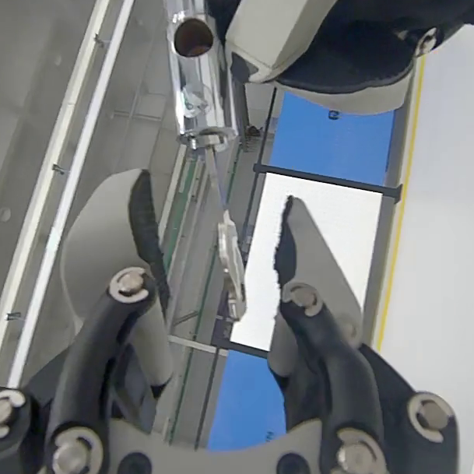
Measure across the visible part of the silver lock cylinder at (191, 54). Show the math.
Actual span ≈ 1.6 cm
Edges: (168, 57), (223, 50)
Span in the image = √((223 − 168)² + (57 − 50)²) = 55 px
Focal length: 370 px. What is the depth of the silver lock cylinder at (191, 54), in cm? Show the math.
Depth = focal length × actual span / span in the image = 370 × 1.6 / 55 = 10.8 cm
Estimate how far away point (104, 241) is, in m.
0.10
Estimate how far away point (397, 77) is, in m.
0.10
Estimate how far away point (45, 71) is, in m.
4.16
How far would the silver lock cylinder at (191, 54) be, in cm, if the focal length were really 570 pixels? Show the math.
Depth = focal length × actual span / span in the image = 570 × 1.6 / 55 = 16.6 cm
